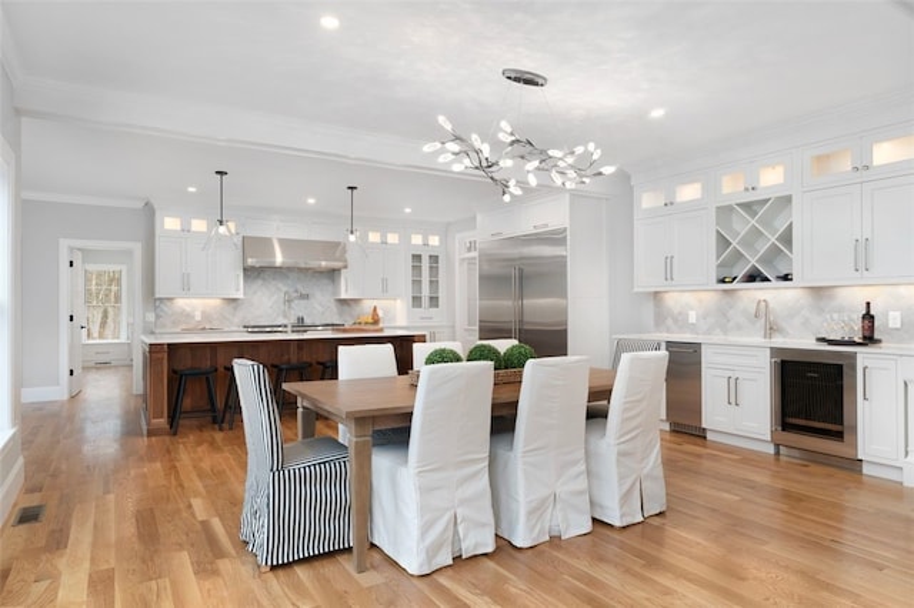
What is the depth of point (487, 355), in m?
3.367
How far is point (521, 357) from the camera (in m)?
3.469
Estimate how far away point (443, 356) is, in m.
3.203
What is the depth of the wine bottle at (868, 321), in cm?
432.0
